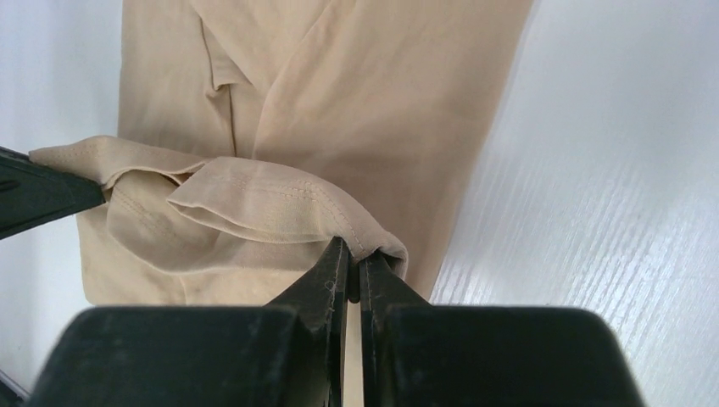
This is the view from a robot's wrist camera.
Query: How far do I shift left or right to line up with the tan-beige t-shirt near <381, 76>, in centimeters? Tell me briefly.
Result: 1.3 centimeters to the right.
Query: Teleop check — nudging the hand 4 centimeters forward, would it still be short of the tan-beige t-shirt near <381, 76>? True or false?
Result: true
